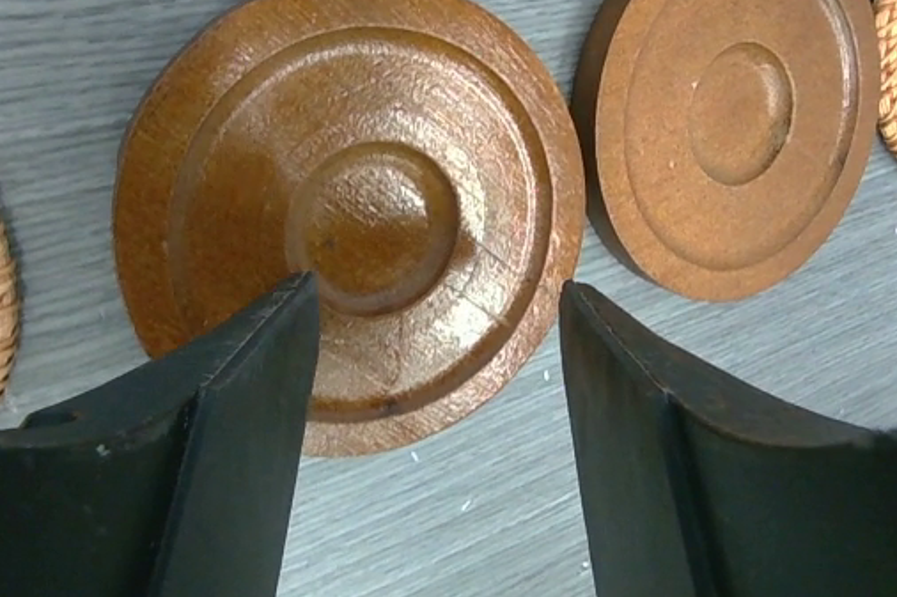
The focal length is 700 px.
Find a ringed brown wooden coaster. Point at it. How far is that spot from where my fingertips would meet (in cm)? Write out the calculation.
Where the fingertips would meet: pixel (435, 290), depth ≈ 14.9 cm
Ringed brown wooden coaster: pixel (362, 131), depth ≈ 15.1 cm
Ahead = object depth − fingertip depth = 15.1 − 14.9 = 0.2 cm
Right of the fingertips ≈ -1.6 cm
Down from the fingertips ≈ -3.4 cm
Straight-line distance = √(ahead² + right² + down²) = √(0.2² + (-1.6)² + (-3.4)²) = 3.8 cm
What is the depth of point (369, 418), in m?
0.163
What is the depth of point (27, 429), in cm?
6.7
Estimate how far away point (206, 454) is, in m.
0.080
